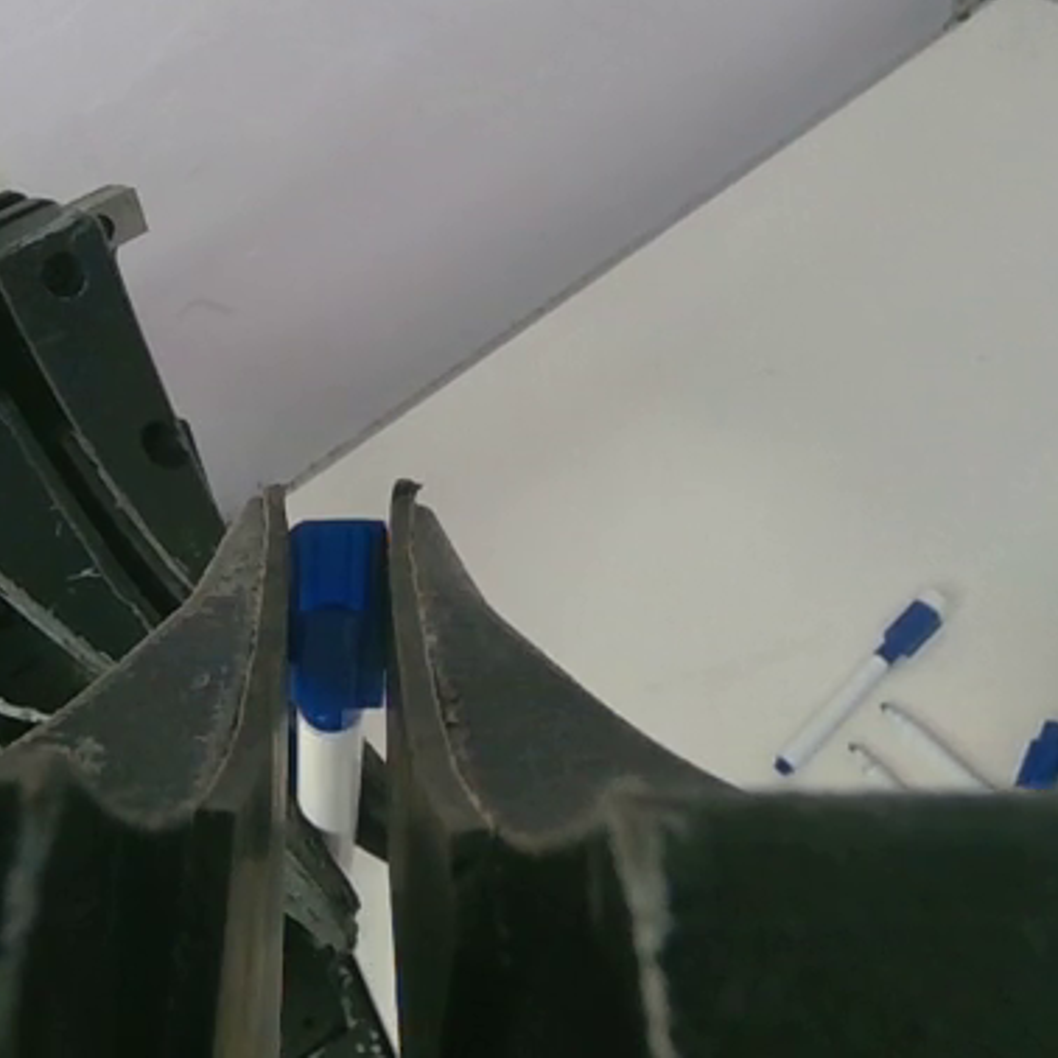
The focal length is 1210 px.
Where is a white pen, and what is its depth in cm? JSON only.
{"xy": [911, 631], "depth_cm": 56.3}
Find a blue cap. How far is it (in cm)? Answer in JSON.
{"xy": [334, 547], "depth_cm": 12.9}
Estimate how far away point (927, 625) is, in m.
0.561
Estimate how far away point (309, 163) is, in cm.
79.3
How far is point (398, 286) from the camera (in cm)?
86.7
